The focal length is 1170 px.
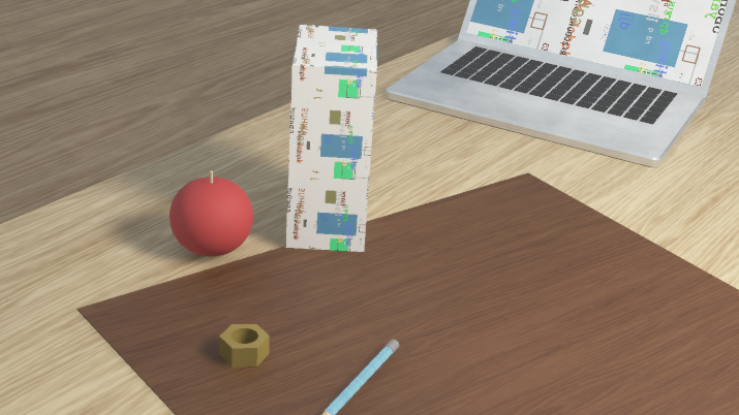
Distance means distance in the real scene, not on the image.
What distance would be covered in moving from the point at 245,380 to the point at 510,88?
25.08 inches

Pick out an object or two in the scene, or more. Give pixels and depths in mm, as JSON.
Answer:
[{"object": "laptop", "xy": [585, 51], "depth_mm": 1456}, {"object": "box", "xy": [331, 137], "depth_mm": 979}, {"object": "pencil", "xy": [358, 382], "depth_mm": 847}, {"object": "nut", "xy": [244, 345], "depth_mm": 864}]

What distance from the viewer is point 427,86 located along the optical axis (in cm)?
136.4

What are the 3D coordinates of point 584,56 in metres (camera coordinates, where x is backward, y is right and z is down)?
(-1.455, 0.268, -0.189)

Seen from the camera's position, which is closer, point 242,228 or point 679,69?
point 242,228

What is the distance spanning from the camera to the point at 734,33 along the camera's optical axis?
5.429 feet

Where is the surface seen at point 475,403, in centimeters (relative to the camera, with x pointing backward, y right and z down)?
(-84.7, 7.7, 14.2)

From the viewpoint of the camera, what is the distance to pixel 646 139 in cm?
126.7

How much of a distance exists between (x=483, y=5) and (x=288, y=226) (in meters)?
0.608

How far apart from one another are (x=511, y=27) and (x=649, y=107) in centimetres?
23.4

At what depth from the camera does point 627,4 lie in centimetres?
144.7

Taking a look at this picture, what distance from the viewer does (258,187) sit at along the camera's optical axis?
113.3 cm

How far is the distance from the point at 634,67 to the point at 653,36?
0.045 m

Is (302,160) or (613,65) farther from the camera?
(613,65)

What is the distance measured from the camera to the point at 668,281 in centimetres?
102.0

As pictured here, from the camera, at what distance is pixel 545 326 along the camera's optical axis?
3.094ft

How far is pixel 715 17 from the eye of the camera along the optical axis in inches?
55.37
